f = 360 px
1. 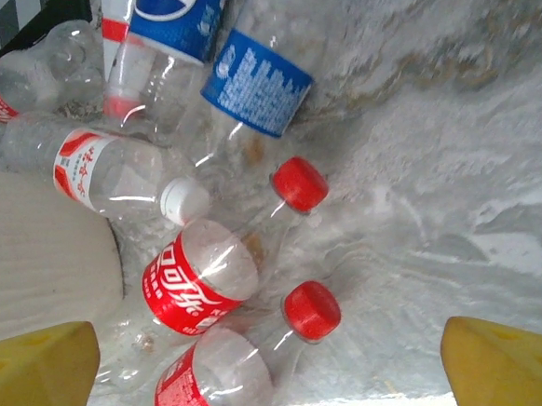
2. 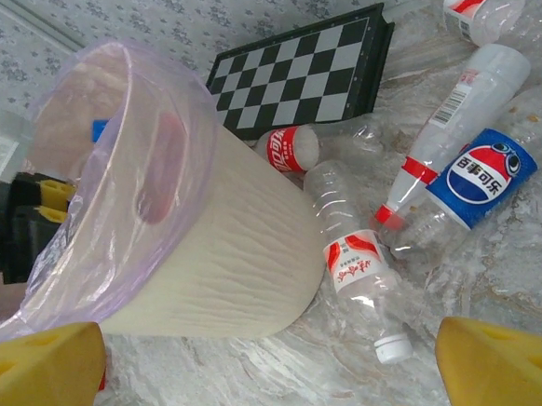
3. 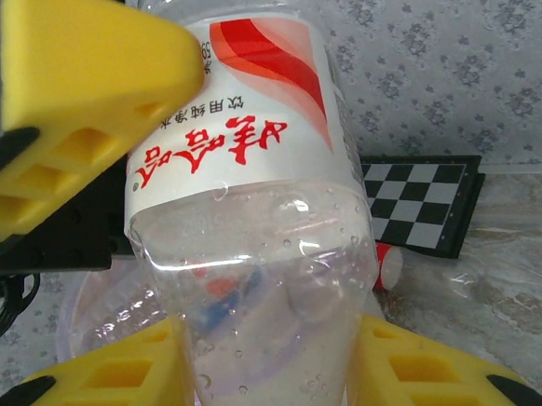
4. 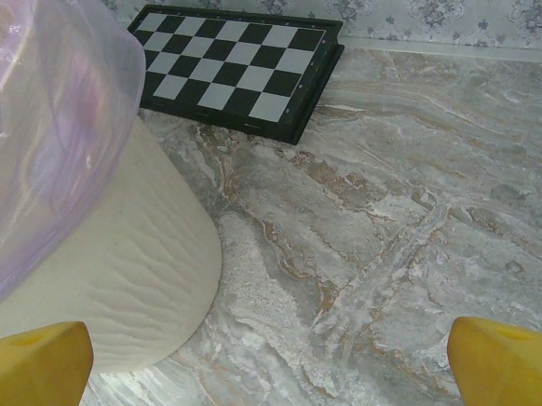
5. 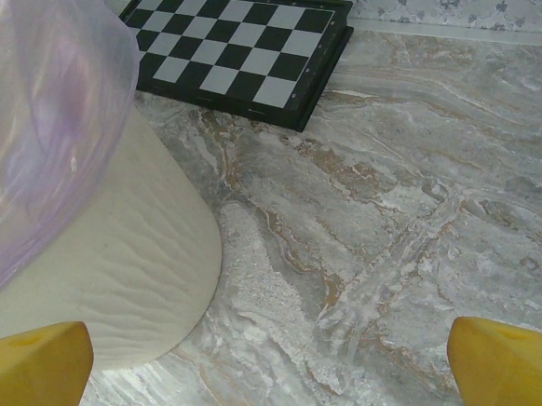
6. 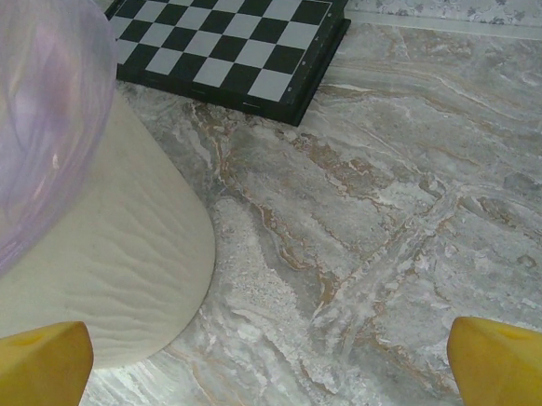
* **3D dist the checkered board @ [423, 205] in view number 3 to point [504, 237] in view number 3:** 111 mm.
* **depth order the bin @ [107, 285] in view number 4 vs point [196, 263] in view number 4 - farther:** Point [196, 263] in view number 4.
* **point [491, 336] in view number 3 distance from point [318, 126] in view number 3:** 454 mm.
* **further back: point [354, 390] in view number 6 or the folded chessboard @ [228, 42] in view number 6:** The folded chessboard @ [228, 42] in view number 6.
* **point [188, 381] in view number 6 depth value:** 344 mm.
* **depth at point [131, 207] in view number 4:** 242 mm.
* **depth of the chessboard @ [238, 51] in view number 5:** 470 mm.
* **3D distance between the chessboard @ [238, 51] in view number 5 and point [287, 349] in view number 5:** 363 mm.
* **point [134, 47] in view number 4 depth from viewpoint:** 209 mm.
